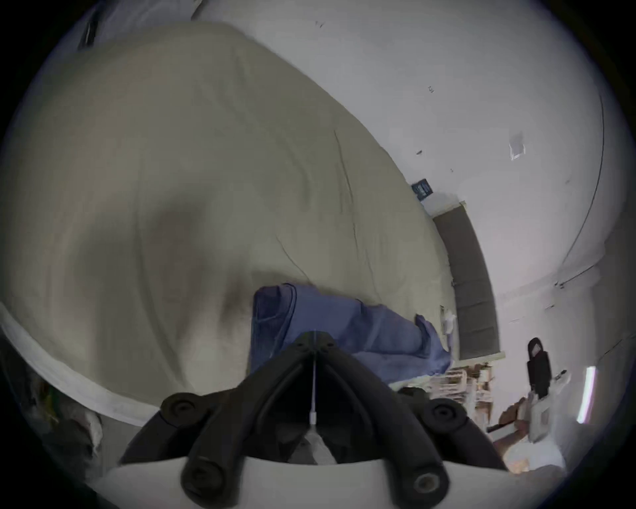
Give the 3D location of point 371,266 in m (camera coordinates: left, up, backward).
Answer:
(-0.100, -0.022, -0.343)

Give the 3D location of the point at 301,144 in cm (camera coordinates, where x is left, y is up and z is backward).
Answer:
(3.0, 20.1, -30.4)

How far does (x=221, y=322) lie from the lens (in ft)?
0.452

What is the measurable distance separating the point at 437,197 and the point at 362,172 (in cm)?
119.6

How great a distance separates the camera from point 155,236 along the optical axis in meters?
0.116

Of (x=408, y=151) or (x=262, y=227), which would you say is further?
(x=408, y=151)

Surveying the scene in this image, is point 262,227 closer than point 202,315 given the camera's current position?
No

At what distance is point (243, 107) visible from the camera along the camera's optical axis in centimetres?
22.7

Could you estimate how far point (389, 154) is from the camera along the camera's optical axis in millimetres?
1056

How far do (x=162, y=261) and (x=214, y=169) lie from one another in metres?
0.113

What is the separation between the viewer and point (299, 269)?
0.218 meters

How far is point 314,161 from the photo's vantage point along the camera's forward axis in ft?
1.028

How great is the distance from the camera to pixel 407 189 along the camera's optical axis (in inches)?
38.27

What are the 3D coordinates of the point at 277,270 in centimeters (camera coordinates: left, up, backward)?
(4.4, -1.6, -19.6)

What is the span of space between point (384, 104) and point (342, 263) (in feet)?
3.360

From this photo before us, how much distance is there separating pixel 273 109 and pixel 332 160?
0.535 feet

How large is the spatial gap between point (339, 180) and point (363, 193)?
95mm

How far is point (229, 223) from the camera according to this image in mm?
170

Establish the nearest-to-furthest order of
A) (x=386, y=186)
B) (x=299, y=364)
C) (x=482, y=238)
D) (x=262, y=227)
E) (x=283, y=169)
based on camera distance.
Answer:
(x=299, y=364) → (x=262, y=227) → (x=283, y=169) → (x=386, y=186) → (x=482, y=238)

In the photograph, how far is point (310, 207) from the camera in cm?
26.6

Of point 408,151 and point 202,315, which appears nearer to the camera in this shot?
point 202,315

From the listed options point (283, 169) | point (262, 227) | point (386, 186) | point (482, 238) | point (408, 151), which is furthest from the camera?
point (482, 238)

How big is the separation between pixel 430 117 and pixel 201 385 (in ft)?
4.422
